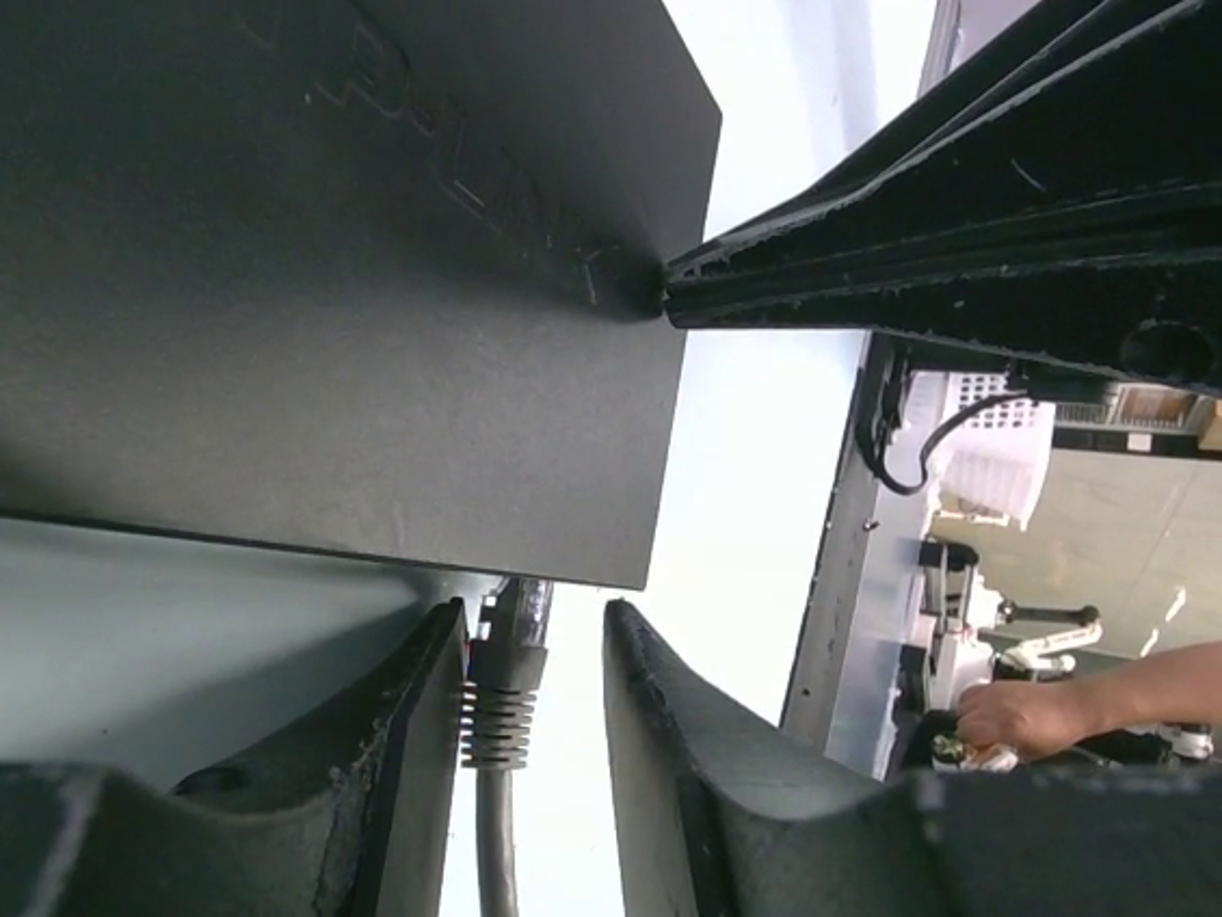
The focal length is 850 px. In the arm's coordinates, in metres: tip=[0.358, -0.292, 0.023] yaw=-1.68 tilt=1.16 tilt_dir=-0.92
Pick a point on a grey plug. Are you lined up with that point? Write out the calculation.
Grey plug: pixel (511, 660)
Where the gripper would land if it went straight down: (526, 626)
Error right in the image ≈ -0.004 m
Error up in the image ≈ -0.006 m
Image right, in the arm's axes = (cos(yaw), sin(yaw)) = (cos(-1.68), sin(-1.68)) = (-0.109, -0.994)
Image up, in the arm's axes = (-sin(yaw), cos(yaw)) = (0.994, -0.109)
Move = error right * image right + error up * image up = -0.004 * (-0.109, -0.994) + (-0.006) * (0.994, -0.109) = (-0.006, 0.005) m
Goal = tip + move = (0.358, -0.292) + (-0.006, 0.005) = (0.352, -0.287) m
Length of the move = sqrt((-0.006)^2 + 0.005^2) = 0.008 m
Lined up (within 0.02 m)? 0.008 < 0.02, so yes
